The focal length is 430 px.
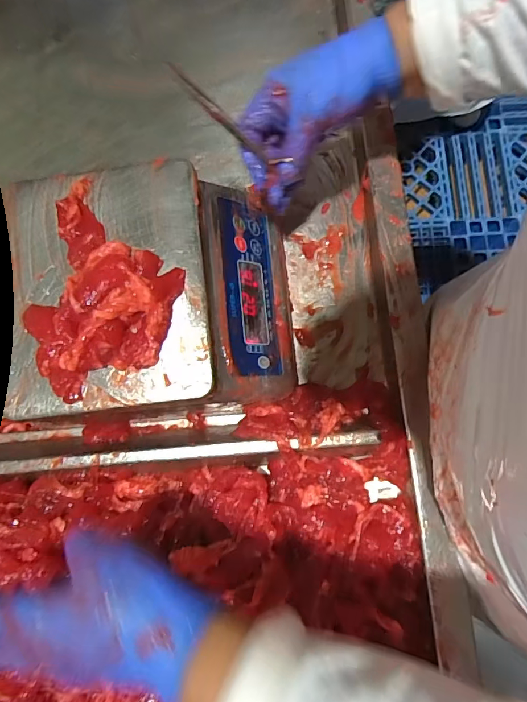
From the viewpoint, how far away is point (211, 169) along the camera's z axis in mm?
537

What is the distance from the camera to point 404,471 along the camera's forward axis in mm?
432

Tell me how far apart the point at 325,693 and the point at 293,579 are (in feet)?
0.634

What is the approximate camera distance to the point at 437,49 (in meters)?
0.329

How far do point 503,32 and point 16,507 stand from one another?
0.568 meters

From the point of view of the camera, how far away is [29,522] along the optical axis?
0.395 m

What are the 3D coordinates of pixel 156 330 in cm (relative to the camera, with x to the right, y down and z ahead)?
(-9.0, -1.8, 36.1)

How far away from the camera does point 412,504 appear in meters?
0.435

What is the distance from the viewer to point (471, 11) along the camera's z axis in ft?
1.007

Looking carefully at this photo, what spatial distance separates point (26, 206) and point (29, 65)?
33.7cm

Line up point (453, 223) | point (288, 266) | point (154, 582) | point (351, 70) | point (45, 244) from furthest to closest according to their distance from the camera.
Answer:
1. point (453, 223)
2. point (288, 266)
3. point (45, 244)
4. point (351, 70)
5. point (154, 582)

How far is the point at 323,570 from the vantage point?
0.410 meters

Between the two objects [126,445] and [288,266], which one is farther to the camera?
[288,266]

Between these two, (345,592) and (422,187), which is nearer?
(345,592)

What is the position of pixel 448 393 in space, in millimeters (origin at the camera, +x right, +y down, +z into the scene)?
(150, 34, 345)

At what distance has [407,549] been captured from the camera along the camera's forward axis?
1.367 ft

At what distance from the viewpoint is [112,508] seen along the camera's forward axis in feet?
1.402

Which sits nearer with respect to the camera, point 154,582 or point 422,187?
point 154,582

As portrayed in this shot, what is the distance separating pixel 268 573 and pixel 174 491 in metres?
0.122

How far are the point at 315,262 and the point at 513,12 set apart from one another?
0.882ft

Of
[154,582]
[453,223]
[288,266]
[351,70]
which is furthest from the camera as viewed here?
[453,223]

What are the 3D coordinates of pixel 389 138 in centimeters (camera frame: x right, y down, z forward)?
(14.5, -24.4, 49.0)

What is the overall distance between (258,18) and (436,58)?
0.348m
